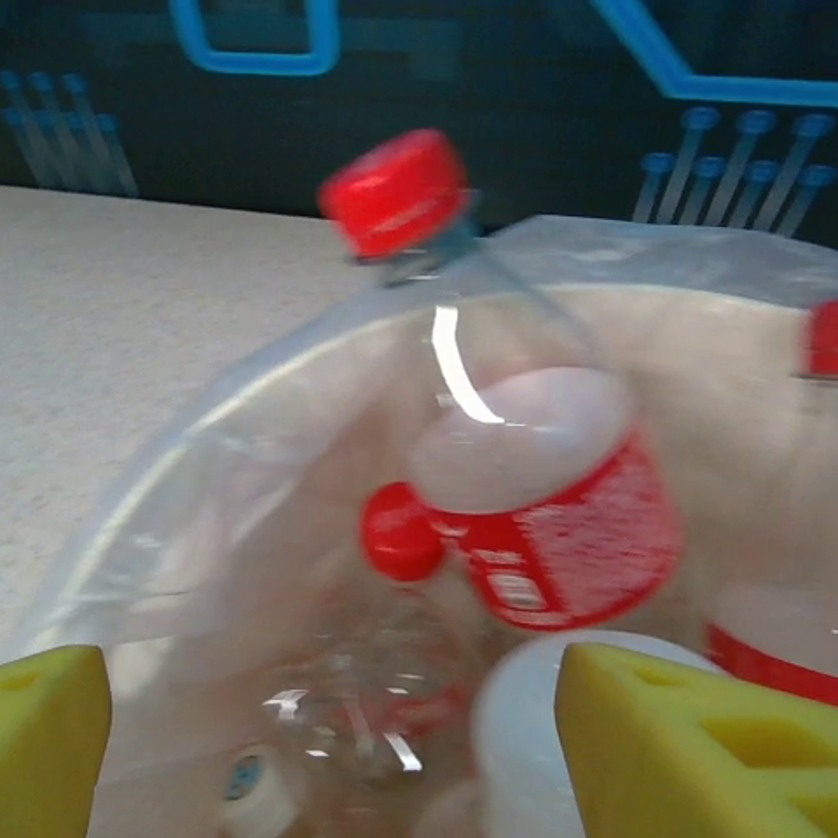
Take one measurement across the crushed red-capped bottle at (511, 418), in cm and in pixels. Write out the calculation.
Actual span ≈ 13.4 cm
Edges: (377, 149), (613, 621)
Apparent span = √((613 - 377)² + (621 - 149)²) = 528 px
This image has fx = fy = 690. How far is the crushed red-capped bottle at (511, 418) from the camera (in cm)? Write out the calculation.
Distance from the camera = focal length · actual span / apparent span = 690 · 13.4 / 528 = 17.5 cm
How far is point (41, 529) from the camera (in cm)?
51.5
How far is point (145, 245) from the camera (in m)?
0.680
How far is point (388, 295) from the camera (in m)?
0.175
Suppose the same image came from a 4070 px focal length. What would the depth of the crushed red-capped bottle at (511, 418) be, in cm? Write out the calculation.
Distance from the camera = focal length · actual span / apparent span = 4070 · 13.4 / 528 = 103.3 cm
